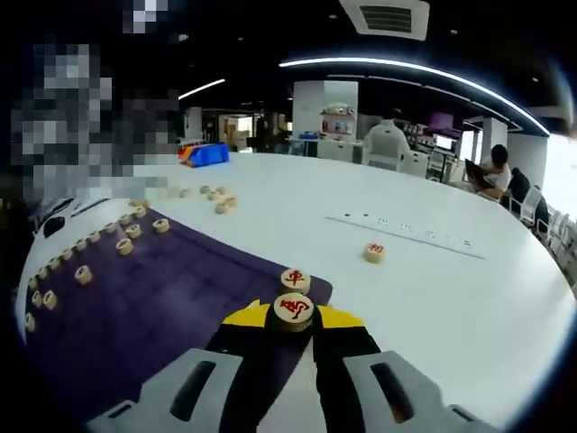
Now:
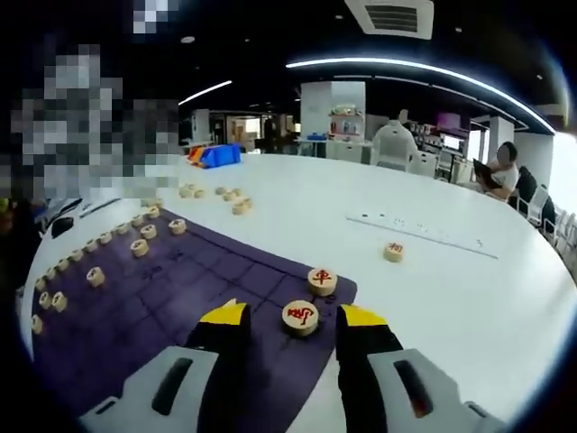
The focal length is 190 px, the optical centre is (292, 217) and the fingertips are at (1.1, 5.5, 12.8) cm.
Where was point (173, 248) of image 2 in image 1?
[156, 247]
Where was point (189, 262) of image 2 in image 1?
[170, 260]
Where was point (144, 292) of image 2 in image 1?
[127, 290]
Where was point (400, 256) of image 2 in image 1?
[380, 257]
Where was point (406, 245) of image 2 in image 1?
[388, 246]
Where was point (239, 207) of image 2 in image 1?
[222, 207]
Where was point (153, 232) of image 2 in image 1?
[138, 231]
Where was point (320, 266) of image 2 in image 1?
[295, 267]
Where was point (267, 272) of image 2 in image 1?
[242, 272]
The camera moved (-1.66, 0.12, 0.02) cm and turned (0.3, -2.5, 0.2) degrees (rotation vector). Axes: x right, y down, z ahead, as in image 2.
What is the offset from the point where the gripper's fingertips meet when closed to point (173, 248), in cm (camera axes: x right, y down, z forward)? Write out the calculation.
Same point in image 1: (156, 247)
Lens distortion: too large to triangulate
Depth by eye ≈ 21.2 cm
Right of the camera ≈ -15.6 cm
Down from the camera ≈ 4.0 cm
From the fingertips = (right, down, depth) - fingertips = (-15.6, 4.0, 21.2) - (1.1, 5.5, 12.8) = (-16.7, -1.5, 8.4) cm
Would closing now pinch that exact spot? no
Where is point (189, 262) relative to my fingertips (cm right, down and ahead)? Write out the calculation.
Same point in image 1: (170, 260)
Lens distortion: too large to triangulate
Depth by eye ≈ 19.1 cm
Right of the camera ≈ -11.8 cm
Down from the camera ≈ 5.1 cm
From the fingertips = (right, down, depth) - fingertips = (-11.8, 5.1, 19.1) - (1.1, 5.5, 12.8) = (-12.9, -0.4, 6.3) cm
Would closing now pinch that exact spot? no
